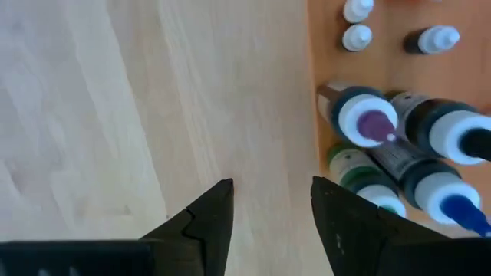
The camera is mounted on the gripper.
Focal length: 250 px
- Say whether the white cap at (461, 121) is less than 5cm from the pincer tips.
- no
